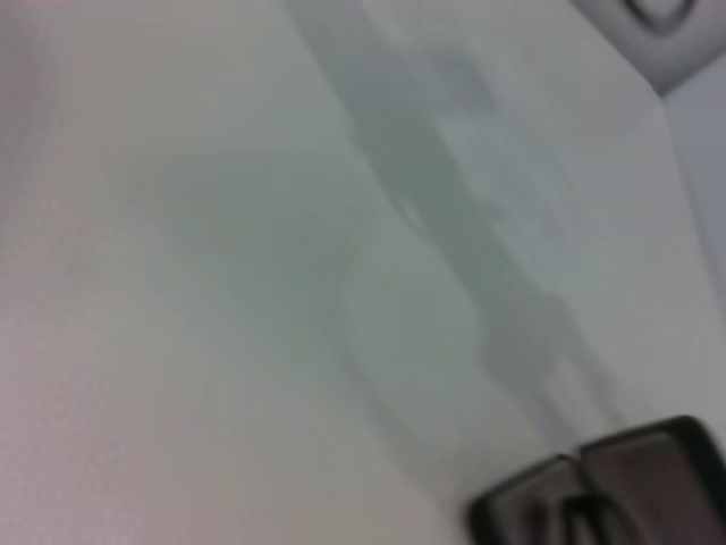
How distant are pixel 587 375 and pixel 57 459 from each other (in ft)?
0.882

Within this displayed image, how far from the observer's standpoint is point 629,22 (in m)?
0.639

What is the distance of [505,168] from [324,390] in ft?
0.714

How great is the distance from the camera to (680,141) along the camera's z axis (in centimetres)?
61.8

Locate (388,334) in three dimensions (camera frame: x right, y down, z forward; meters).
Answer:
(0.007, 0.025, 0.286)

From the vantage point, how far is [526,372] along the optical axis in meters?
0.335

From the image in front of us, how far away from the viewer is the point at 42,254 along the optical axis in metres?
0.206

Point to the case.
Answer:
[607, 491]

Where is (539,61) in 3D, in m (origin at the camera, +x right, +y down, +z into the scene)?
(0.129, -0.163, 0.529)

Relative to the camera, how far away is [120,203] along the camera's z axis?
231 millimetres

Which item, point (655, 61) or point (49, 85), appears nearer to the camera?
point (49, 85)

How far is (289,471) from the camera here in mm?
228

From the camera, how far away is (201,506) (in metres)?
0.204

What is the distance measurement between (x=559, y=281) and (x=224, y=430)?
0.239 m

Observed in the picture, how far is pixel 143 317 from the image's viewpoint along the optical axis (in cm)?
21.9

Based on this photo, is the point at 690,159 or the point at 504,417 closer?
the point at 504,417

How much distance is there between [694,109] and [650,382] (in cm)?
32.6

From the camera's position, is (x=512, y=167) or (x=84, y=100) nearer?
(x=84, y=100)
